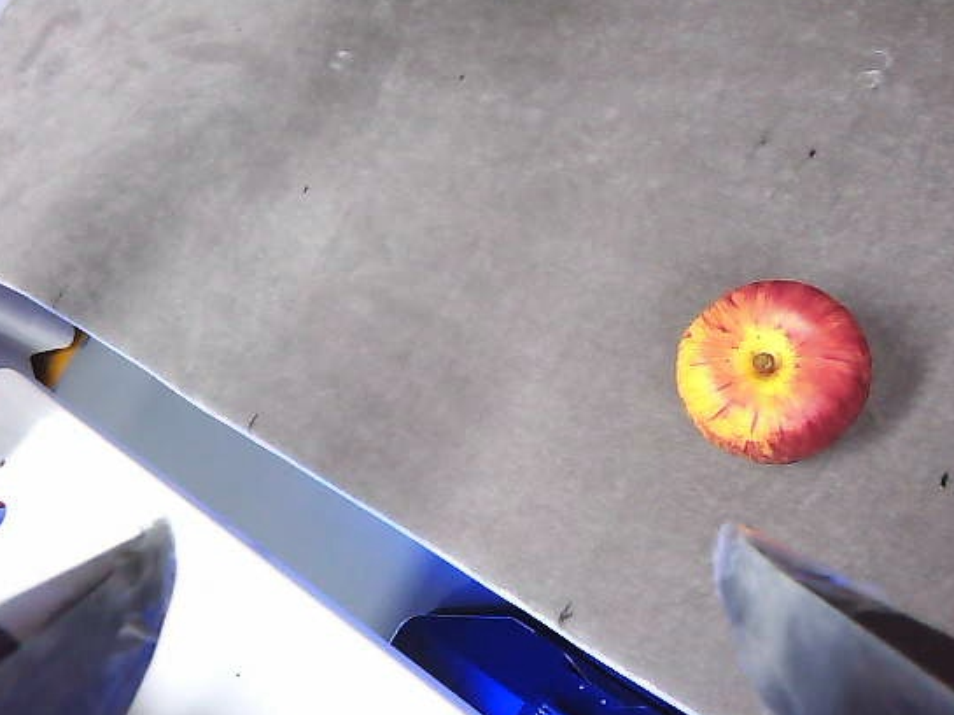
**Question:** find the forward offset of the apple from the fingertips along the gripper's axis
I need it in cm. Number only.
**Answer:** 16.3

**Question:** What left-right shift would put the TCP in line with the apple? I need it in cm. Number only. Positive means left.
**Answer:** -12.1

